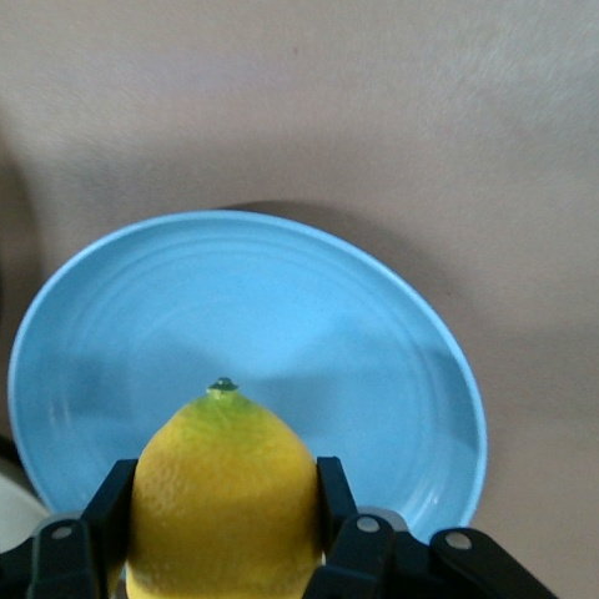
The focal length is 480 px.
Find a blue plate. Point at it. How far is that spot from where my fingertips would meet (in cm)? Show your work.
Where the fingertips would meet: at (228, 477), depth ≈ 16.4 cm
Blue plate: at (177, 302), depth ≈ 18.9 cm
Ahead = object depth - fingertip depth = 18.9 - 16.4 = 2.5 cm
Right of the fingertips ≈ -2.1 cm
Down from the fingertips ≈ -5.9 cm
Total distance = √(ahead² + right² + down²) = √(2.5² + (-2.1)² + (-5.9)²) = 6.7 cm
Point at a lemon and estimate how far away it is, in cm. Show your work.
Pixel: (225, 489)
Edges: (134, 488), (316, 488)
Apparent size = 316 - 134 = 182 px
Actual size ≈ 5.0 cm
Distance from the camera = focal length · actual size / apparent size = 480 · 5.0 / 182 = 13.2 cm
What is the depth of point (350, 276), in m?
0.170
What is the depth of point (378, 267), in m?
0.163
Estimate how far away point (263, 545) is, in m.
0.118
